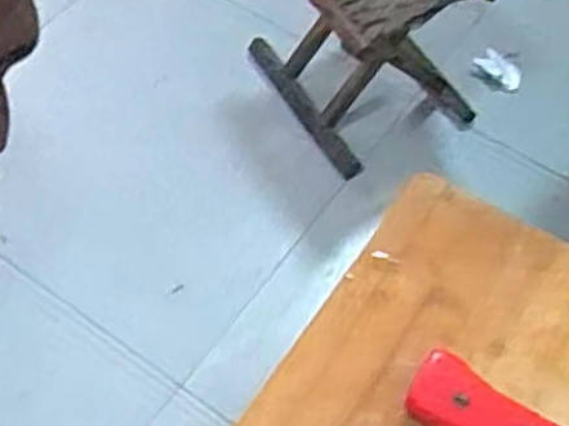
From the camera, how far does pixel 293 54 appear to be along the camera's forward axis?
4.922ft

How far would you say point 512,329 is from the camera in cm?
46.8

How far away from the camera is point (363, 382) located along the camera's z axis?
0.45 m

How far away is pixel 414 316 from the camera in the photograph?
18.61 inches

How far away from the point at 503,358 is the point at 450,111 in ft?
3.46

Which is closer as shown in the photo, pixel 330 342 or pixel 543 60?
pixel 330 342

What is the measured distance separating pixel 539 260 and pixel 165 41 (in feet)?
3.98

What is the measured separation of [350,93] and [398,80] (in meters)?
0.08

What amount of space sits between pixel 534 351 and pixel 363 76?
104.6cm

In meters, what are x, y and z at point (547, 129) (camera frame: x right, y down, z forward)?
(0.418, -0.132, 1.498)

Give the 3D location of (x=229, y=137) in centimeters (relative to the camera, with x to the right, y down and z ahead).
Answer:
(-8.8, -12.1, 150.7)

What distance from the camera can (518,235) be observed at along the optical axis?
499 millimetres

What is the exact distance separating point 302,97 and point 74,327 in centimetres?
49.4

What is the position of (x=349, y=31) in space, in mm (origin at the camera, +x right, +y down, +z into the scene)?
(84, -235, 1211)

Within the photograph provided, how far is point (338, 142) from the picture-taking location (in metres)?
1.47

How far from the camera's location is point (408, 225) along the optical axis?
49.8 centimetres

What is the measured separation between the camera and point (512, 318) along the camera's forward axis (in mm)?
473

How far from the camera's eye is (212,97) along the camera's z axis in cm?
154.0

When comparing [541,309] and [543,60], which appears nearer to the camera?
[541,309]

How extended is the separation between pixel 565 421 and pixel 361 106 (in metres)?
1.07
